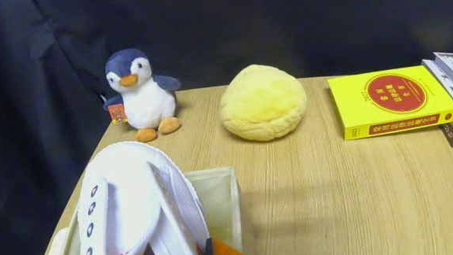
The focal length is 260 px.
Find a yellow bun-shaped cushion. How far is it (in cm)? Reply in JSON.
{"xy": [262, 102], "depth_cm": 43.4}
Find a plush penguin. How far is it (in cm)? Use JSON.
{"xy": [142, 96], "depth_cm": 53.0}
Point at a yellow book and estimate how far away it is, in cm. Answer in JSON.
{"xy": [389, 101], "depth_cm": 40.5}
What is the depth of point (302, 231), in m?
0.340
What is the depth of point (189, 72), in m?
0.782
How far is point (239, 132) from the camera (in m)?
0.473
